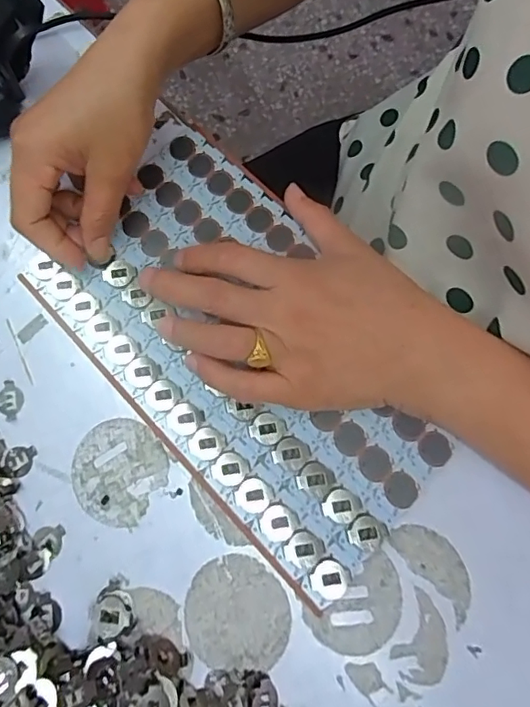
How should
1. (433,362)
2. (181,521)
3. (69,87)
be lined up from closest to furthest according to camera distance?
(69,87) → (433,362) → (181,521)

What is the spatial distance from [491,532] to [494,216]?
0.576 feet

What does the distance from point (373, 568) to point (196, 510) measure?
97mm

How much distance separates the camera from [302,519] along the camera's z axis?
0.321 m

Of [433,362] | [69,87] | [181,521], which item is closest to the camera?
[69,87]

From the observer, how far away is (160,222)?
0.325 metres

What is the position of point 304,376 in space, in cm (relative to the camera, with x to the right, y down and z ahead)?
(1.8, 0.7, 29.3)

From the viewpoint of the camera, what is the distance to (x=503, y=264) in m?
0.283

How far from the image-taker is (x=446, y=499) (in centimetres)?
33.5

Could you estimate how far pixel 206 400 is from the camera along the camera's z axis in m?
0.320

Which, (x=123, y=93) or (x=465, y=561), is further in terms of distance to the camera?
(x=465, y=561)

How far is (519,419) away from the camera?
0.935 ft

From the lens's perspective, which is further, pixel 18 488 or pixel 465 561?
pixel 465 561

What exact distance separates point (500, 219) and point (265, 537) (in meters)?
0.204

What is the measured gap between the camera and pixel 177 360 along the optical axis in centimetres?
32.0

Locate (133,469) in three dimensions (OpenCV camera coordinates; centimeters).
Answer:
(-7.9, 6.0, 31.3)

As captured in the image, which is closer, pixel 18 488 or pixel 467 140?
pixel 467 140

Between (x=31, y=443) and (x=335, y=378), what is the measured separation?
0.176m

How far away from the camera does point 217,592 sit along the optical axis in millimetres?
314

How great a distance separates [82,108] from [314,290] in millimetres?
159

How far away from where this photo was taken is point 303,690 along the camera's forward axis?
318 mm

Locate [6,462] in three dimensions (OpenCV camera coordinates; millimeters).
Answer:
(-151, 58, 302)

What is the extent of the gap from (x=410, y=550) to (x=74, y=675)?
0.183 metres
